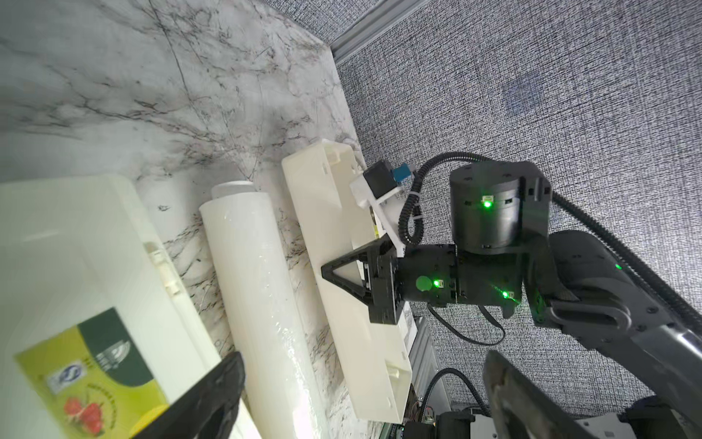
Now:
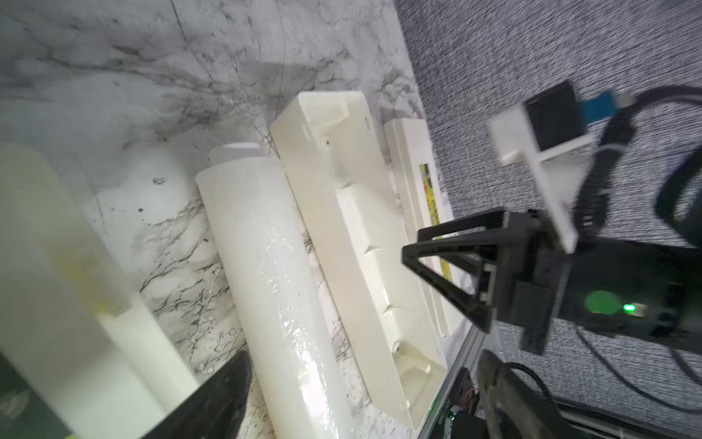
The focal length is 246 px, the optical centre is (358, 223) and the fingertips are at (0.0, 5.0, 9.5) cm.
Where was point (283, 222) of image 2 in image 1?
[271, 244]
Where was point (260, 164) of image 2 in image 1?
[254, 197]
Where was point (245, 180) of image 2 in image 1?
[242, 210]
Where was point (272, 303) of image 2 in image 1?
[258, 314]
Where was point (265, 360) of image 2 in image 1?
[251, 360]
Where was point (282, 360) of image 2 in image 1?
[264, 361]
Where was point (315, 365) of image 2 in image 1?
[295, 362]
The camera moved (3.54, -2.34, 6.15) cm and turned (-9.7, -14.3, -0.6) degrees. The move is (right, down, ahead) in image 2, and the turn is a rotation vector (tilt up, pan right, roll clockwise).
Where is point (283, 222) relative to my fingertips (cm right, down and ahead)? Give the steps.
In image 1: (271, 244)
Lens distortion: small
Without the rotation = (271, 244) rotated by (9.7, 14.3, 0.6) degrees = (336, 201)
Disparity in x = 336 − 283 = 53 px
Pixels from centre = 336 − 358 = -22 px
Depth = (focal length × move right − pixels from centre × move ahead) / disparity = (246 × 3.54 − (-22) × 6.15) / 53 = (870.84 − (-135.3)) / 53 = 1006.14 / 53 = 19.0 cm
Right of the camera = (x − centre x) × depth / focal length = (283 − 358) × 19.0 / 246 = -5.8 cm
Down from the camera = (y − centre y) × depth / focal length = (222 − 223) × 19.0 / 246 = -0.1 cm
From the fingertips = (right, down, depth) − fingertips = (-5.8, -0.1, 19.0) − (0.0, 5.0, 9.5) = (-5.8, -5.1, 9.5) cm
Between the fingers? no
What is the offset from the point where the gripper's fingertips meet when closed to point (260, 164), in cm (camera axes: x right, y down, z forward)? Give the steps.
In image 1: (254, 197)
Lens distortion: small
Without the rotation = (254, 197) rotated by (9.7, 14.3, 0.6) degrees = (319, 156)
Disparity in x = 319 − 260 = 59 px
Pixels from centre = 319 − 358 = -39 px
Depth = (focal length × move right − pixels from centre × move ahead) / disparity = (246 × 3.54 − (-39) × 6.15) / 59 = (870.84 − (-239.85)) / 59 = 1110.69 / 59 = 18.8 cm
Right of the camera ≈ -7.5 cm
Down from the camera ≈ -4.3 cm
From the fingertips = (right, down, depth) − fingertips = (-7.5, -4.3, 18.8) − (0.0, 5.0, 9.5) = (-7.5, -9.3, 9.3) cm
Between the fingers? no
